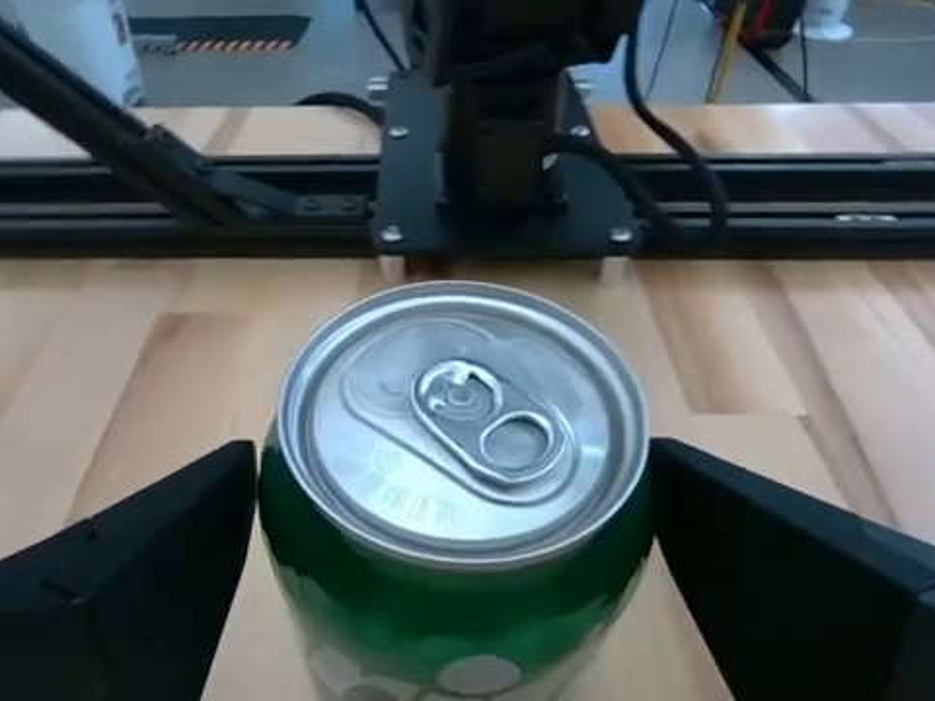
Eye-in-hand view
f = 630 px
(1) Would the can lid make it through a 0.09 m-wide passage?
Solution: yes
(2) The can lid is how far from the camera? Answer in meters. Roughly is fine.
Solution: 0.09
